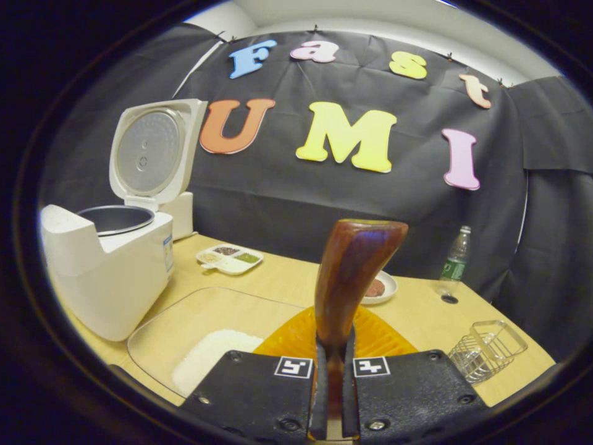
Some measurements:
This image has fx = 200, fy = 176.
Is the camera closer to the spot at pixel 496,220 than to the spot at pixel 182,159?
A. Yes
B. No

B

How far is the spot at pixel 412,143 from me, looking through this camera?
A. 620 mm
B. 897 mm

A

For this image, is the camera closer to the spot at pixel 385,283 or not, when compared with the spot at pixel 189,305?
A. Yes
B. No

B

